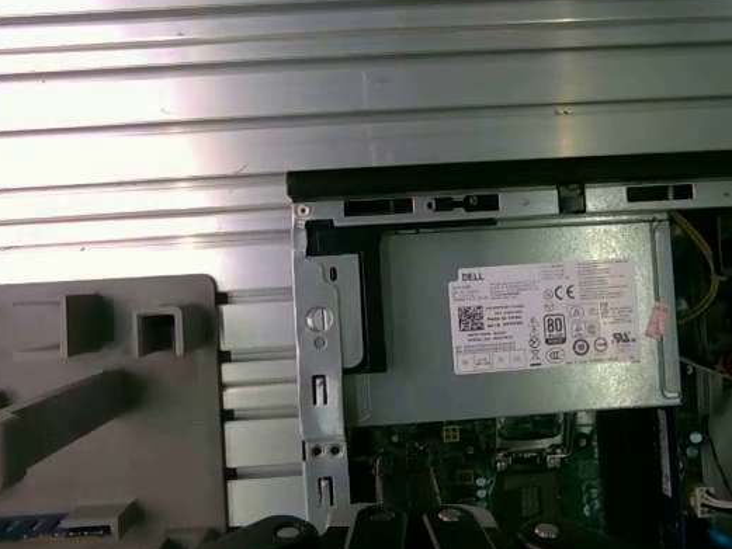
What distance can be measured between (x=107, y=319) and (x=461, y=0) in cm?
33.0

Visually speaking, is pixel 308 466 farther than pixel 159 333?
No

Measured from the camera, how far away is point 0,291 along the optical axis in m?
0.37

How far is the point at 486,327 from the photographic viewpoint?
0.23 m

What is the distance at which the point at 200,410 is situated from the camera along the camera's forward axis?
376mm

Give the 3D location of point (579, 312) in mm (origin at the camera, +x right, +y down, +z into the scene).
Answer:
(87, 15, 226)

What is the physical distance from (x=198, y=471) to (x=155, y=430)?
4.0 centimetres

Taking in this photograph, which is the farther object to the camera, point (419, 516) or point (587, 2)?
point (587, 2)

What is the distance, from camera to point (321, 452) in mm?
209

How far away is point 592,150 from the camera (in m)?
0.39

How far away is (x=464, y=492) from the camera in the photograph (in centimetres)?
36.3

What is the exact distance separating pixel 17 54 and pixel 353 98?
23.6 cm

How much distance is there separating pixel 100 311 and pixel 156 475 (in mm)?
116

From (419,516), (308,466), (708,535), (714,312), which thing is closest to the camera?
(419,516)

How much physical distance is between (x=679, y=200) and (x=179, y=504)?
13.68 inches

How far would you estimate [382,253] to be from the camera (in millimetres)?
224

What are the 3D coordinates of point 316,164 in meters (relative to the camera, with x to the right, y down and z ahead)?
(-0.034, -0.076, 0.383)

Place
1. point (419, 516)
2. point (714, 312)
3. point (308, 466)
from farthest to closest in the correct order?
point (714, 312)
point (308, 466)
point (419, 516)

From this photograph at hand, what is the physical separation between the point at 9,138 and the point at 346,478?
0.34 m

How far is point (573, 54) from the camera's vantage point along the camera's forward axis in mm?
386

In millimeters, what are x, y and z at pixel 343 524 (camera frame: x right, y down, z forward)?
(-4, 49, 109)

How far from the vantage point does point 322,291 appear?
21.1cm

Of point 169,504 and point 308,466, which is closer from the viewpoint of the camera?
point 308,466
